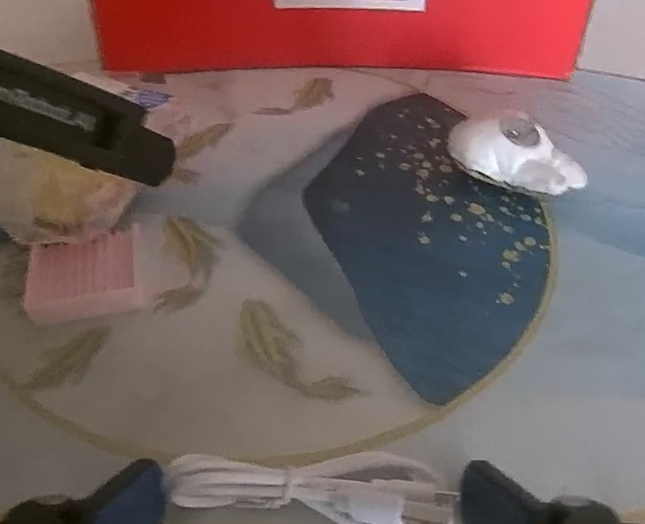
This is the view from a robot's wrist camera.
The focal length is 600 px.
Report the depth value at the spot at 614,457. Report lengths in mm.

165

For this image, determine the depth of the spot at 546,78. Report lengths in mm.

342

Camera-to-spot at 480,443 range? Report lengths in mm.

169

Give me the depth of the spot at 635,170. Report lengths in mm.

277

